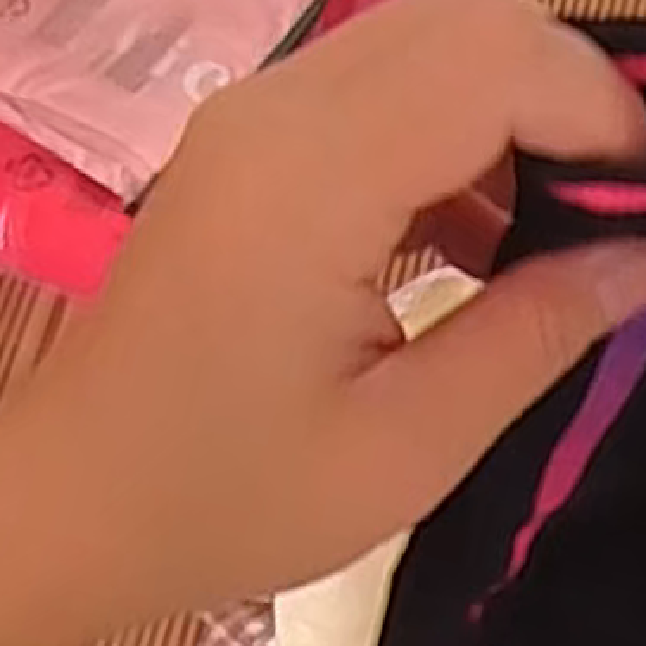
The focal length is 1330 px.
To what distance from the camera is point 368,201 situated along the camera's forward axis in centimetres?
18.1

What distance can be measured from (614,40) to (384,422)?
0.210 feet

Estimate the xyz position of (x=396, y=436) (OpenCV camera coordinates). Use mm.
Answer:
(11, 17, 196)

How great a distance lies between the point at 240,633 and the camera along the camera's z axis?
0.779 m

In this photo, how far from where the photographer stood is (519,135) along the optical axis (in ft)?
0.578

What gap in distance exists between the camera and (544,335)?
8.08 inches

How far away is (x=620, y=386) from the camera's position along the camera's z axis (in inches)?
9.60

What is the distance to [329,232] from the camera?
0.182m

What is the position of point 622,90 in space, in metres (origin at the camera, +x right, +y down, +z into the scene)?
(0.042, -0.032, 0.182)

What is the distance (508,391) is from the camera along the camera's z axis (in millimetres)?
204

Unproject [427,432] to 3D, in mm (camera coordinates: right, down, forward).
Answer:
(16, 16, 198)

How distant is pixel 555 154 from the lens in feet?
0.594

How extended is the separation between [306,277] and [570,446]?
0.100 m

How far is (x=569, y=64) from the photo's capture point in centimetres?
17.5
